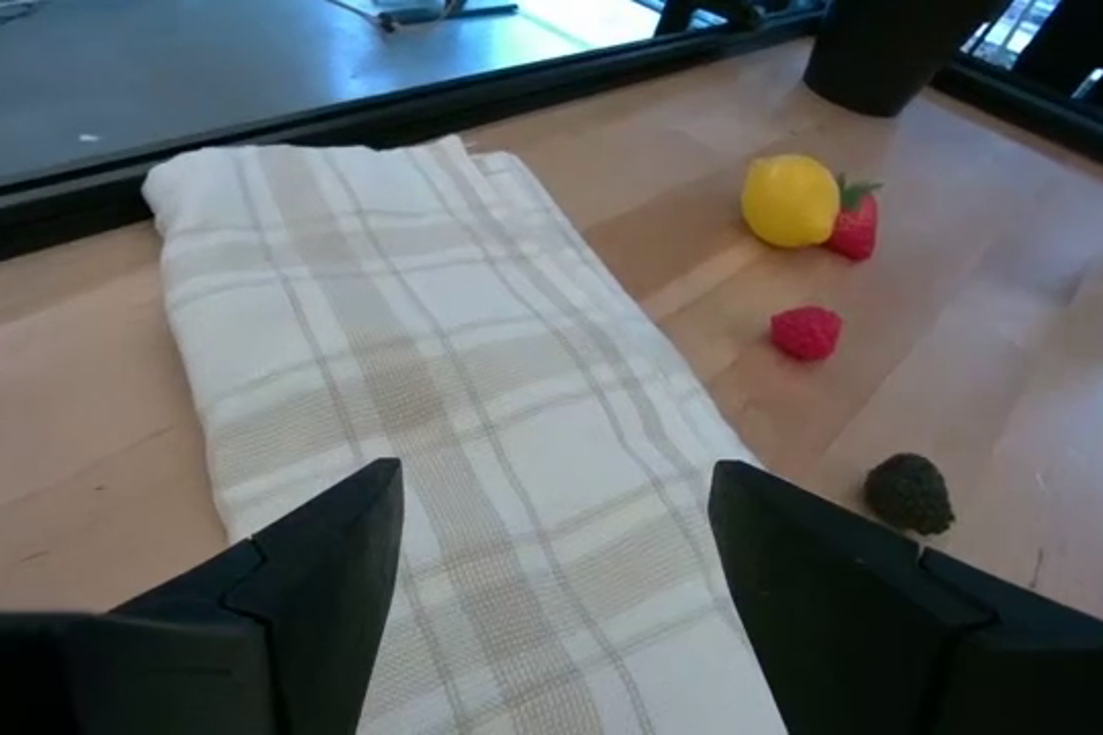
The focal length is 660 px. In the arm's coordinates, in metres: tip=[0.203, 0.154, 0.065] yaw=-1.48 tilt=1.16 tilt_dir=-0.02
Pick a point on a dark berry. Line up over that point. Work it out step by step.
Dark berry: at (912, 491)
Where the gripper would land: (457, 662)
Error right in the picture ≈ 0.158 m
Error up in the picture ≈ 0.069 m
Picture right, in the arm's axes = (cos(yaw), sin(yaw)) = (cos(-1.48), sin(-1.48)) = (0.091, -0.996)
Picture up, in the arm's axes = (-sin(yaw), cos(yaw)) = (0.996, 0.091)
Move = error right * picture right + error up * picture up = 0.158 * (0.091, -0.996) + 0.069 * (0.996, 0.091) = (0.083, -0.151) m
Goal = tip + move = (0.203, 0.154) + (0.083, -0.151) = (0.286, 0.003) m
Length of the move = sqrt(0.083^2 + (-0.151)^2) = 0.172 m
Lined up before the move (within 0.02 m)? 0.172 >= 0.02, so no
